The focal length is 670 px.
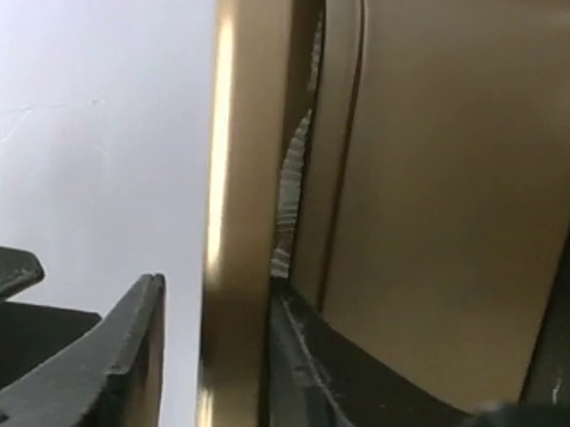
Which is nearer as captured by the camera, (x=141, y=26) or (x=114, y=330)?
(x=114, y=330)

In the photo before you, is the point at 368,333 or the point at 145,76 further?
the point at 145,76

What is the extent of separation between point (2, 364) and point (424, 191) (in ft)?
0.85

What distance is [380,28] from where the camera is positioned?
0.448 feet

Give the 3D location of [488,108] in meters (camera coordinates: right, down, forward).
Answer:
(0.042, -0.022, 0.142)

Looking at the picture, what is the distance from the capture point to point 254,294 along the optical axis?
0.416ft

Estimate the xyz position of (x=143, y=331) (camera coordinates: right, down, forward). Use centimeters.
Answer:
(-2.3, 1.9, 10.7)

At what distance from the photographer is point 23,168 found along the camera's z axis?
1.606 ft

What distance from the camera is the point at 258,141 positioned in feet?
0.39

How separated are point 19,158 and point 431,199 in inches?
16.32

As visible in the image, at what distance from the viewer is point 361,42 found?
13.6 cm

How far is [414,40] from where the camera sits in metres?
0.14

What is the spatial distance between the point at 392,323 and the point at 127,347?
7.5 cm

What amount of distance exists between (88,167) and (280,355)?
1.387 ft

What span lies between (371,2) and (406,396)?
3.33 inches

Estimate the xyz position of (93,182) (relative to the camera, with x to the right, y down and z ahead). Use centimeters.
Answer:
(-14.5, -2.3, 49.7)

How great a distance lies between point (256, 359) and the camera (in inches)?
5.15

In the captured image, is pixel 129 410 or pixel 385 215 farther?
pixel 385 215

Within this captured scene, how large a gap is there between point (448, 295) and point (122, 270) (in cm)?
37.9

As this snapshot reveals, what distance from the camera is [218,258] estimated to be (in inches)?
4.87

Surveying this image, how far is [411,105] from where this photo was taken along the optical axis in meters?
0.14

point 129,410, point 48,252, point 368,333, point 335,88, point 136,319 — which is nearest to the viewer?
point 129,410

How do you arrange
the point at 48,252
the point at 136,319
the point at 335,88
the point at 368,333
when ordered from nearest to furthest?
the point at 136,319 → the point at 335,88 → the point at 368,333 → the point at 48,252
